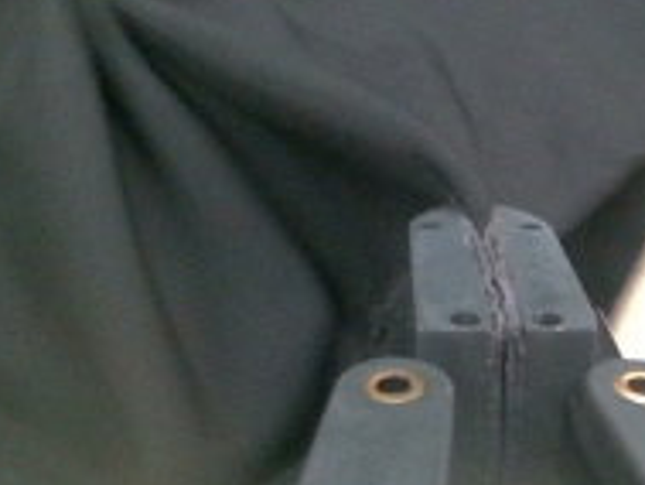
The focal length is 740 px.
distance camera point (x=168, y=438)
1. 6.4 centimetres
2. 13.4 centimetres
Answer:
2
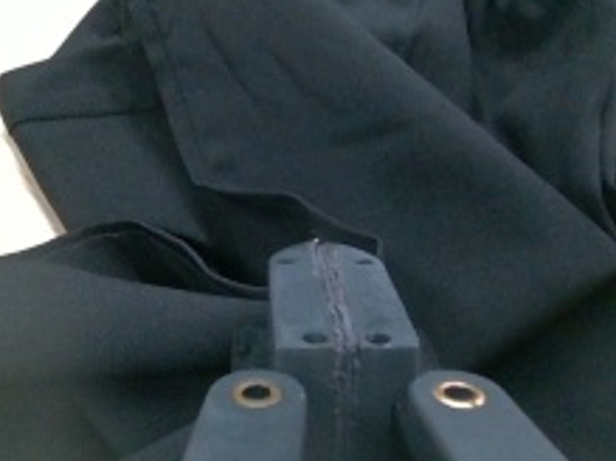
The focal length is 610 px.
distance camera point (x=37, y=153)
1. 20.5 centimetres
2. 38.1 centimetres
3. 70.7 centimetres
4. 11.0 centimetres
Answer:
1
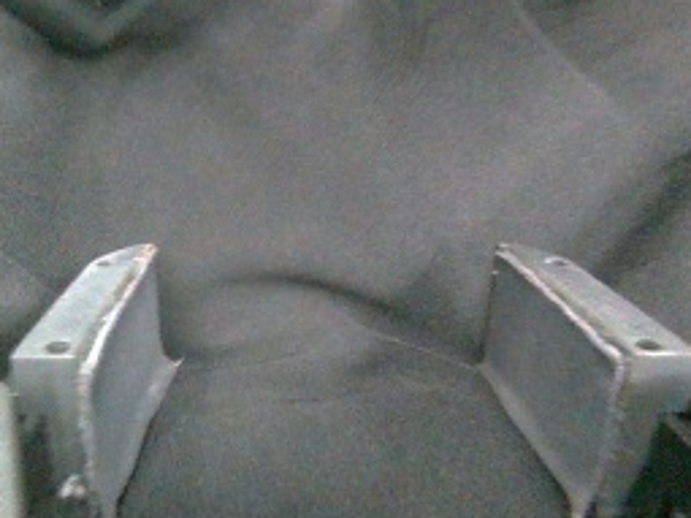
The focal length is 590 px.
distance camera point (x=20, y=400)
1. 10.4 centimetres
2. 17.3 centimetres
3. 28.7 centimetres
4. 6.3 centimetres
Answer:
4
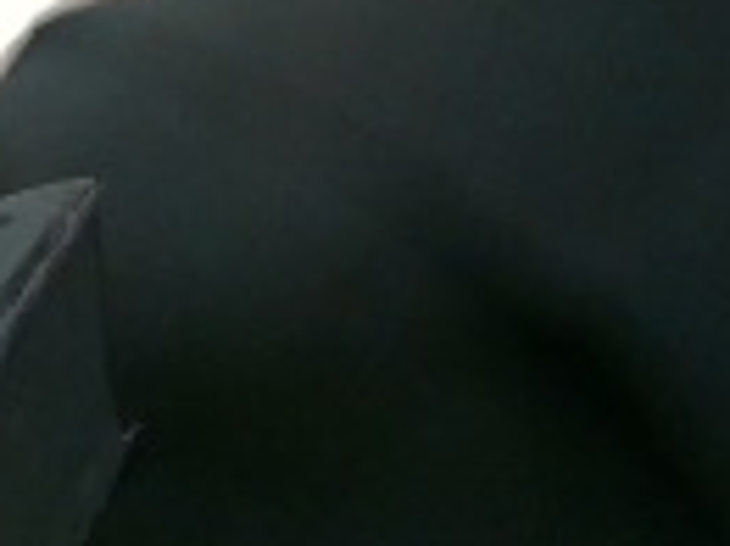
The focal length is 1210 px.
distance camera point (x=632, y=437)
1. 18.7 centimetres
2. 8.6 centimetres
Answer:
1
